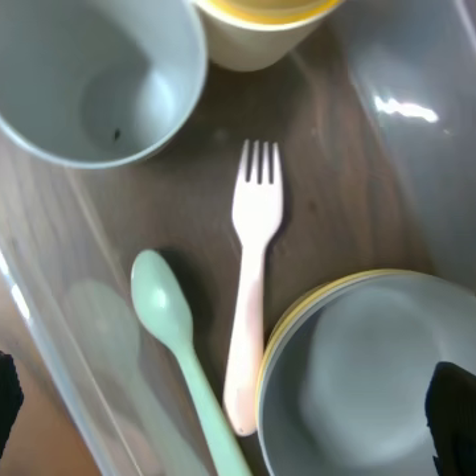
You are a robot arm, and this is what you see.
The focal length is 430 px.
(1) Check whether the container at (446, 68) sits less than 0.5 metres away from the jaw tips.
A) Yes B) No
Solution: A
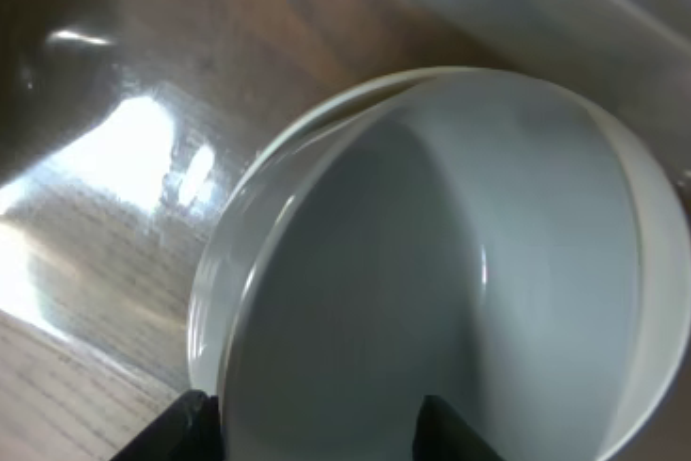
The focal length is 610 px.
(2) Check whether the white bowl at (452, 313) sits less than 0.07 metres away from the jaw tips.
A) Yes B) No
Solution: B
